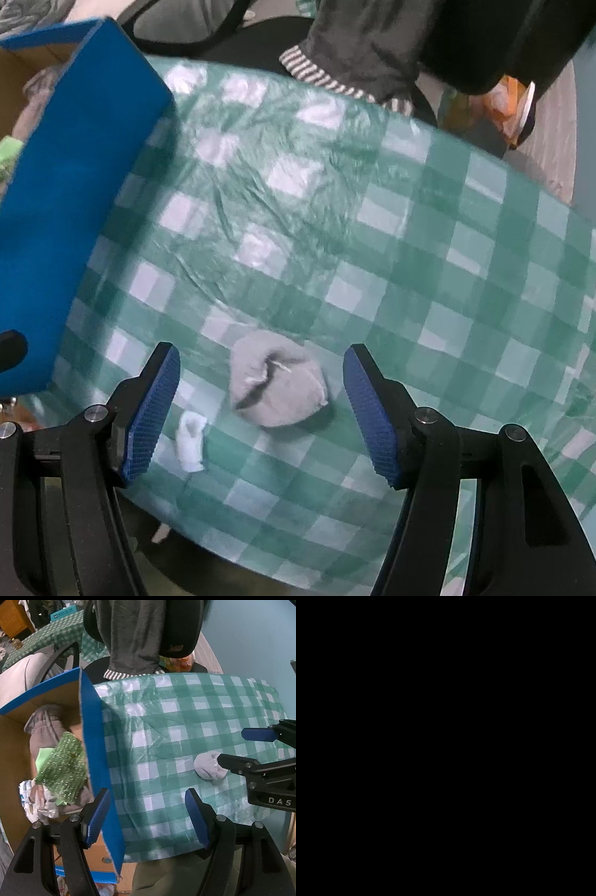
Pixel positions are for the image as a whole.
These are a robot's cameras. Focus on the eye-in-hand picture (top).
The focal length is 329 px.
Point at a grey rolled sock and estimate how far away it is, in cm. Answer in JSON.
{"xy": [278, 380], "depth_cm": 17.5}
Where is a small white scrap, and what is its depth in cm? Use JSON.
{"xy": [192, 440], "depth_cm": 20.9}
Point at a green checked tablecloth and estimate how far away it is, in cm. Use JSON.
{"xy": [381, 222], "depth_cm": 21.5}
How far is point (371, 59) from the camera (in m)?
0.421
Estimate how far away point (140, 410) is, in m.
0.080
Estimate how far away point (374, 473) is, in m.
0.191
